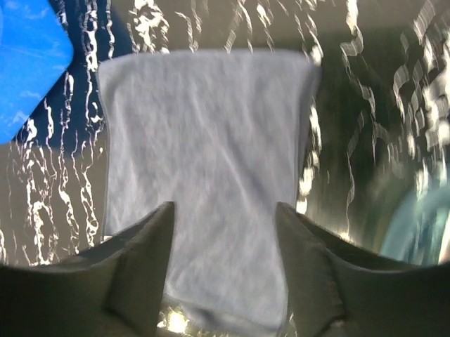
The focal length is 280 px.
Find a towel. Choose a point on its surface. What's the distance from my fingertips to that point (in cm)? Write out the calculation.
Where the fingertips would meet: at (224, 207), depth ≈ 14.9 cm
Towel: at (208, 126), depth ≈ 34.1 cm
Forward = object depth - fingertip depth = 34.1 - 14.9 = 19.2 cm
Right of the fingertips ≈ -2.2 cm
Down from the fingertips ≈ -7.6 cm
Distance = √(forward² + right² + down²) = √(19.2² + (-2.2)² + (-7.6)²) = 20.8 cm
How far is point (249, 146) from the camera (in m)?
0.32
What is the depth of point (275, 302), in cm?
32.7
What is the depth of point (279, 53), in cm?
29.8
